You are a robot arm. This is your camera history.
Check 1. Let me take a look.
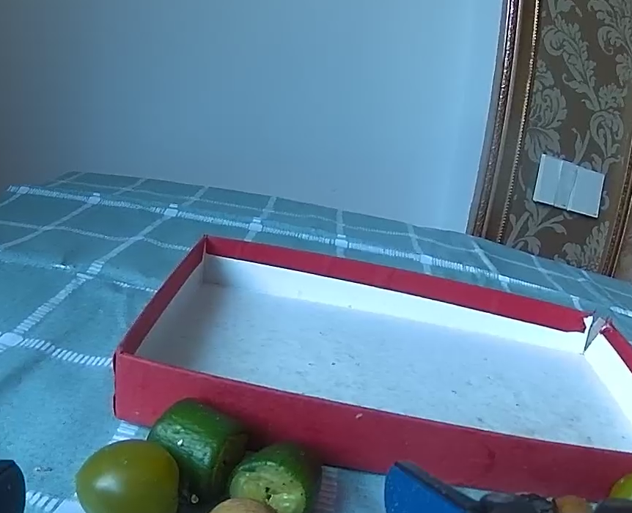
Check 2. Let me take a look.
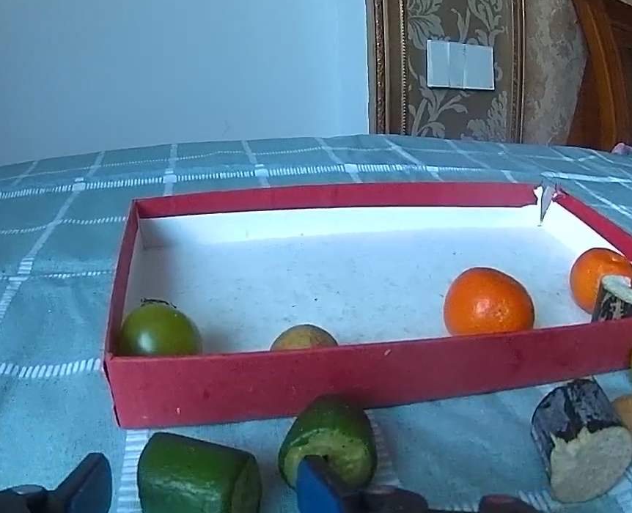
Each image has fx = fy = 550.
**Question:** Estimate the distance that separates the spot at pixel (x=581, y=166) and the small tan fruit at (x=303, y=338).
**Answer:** Best guess: 590 mm.

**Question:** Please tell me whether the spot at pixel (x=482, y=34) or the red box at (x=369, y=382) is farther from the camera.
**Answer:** My answer is the spot at pixel (x=482, y=34).

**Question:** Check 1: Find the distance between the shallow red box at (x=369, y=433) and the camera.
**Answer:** The depth is 205 mm.

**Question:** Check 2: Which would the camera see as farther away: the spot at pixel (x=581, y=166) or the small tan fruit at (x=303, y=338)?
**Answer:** It would be the spot at pixel (x=581, y=166).

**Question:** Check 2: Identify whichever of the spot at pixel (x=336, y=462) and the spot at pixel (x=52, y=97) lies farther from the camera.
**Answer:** The spot at pixel (x=52, y=97) is the more distant one.

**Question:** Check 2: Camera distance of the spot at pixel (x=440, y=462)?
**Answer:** Close to 182 mm.

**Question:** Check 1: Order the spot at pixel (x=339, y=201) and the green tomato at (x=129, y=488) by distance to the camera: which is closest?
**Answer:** The green tomato at (x=129, y=488) is nearer the lens.

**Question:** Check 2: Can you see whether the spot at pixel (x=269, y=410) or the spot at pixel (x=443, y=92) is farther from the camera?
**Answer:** The spot at pixel (x=443, y=92) is deeper.

